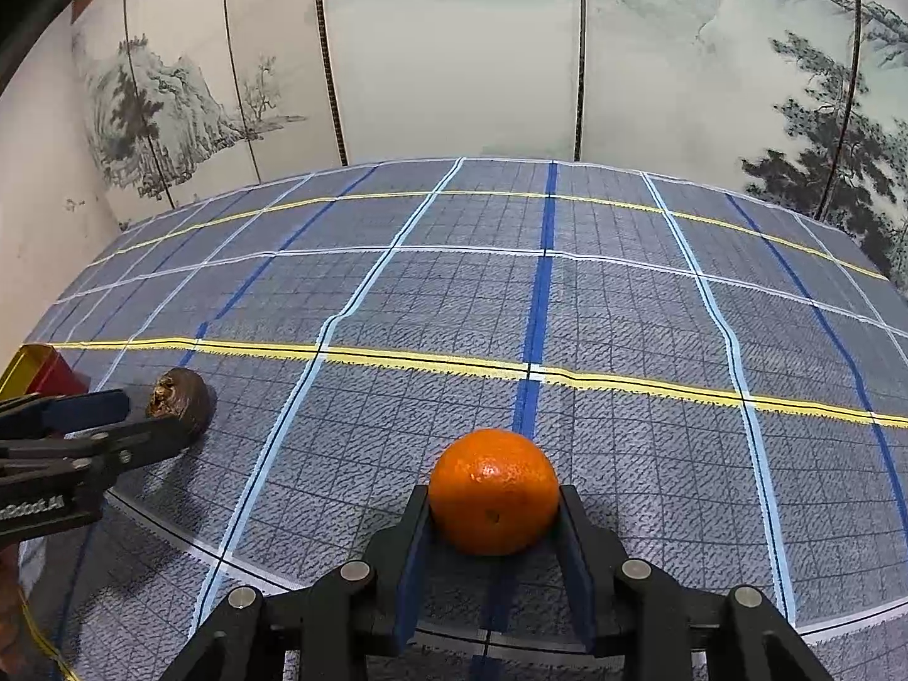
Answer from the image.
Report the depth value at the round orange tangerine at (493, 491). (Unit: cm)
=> 9.8 cm.
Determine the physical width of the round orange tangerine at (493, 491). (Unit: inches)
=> 1.5 in.
